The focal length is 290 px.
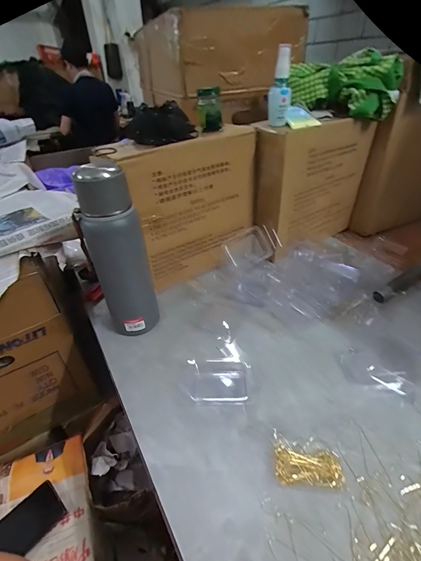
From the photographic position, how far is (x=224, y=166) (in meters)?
0.54

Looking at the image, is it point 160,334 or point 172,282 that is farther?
point 172,282

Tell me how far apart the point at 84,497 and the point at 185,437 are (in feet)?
1.17

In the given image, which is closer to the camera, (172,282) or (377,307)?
(377,307)

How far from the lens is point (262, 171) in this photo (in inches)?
23.21

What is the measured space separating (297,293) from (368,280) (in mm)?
138

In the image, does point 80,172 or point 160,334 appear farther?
point 160,334

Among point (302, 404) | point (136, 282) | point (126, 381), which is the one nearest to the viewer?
point (302, 404)

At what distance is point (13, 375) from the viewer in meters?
0.59

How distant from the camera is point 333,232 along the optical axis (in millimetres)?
757

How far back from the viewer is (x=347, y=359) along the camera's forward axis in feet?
1.46

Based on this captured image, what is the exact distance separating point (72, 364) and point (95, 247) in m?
0.36

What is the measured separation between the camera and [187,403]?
402mm

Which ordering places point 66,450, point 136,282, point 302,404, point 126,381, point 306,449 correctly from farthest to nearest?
point 66,450
point 136,282
point 126,381
point 302,404
point 306,449

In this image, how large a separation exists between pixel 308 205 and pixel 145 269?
15.23 inches

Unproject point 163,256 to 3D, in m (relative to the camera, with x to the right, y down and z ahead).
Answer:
(-0.091, -0.047, 0.561)

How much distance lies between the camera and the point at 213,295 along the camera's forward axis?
0.59m

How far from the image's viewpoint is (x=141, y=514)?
597 millimetres

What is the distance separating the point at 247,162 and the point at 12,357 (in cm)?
60.1

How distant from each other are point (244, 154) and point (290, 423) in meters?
0.47

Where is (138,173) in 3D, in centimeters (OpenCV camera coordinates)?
(-11.3, -16.7, 45.4)

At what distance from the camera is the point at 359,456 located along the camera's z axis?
33.9 centimetres

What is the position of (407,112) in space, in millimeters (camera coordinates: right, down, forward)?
(410, -349, 604)
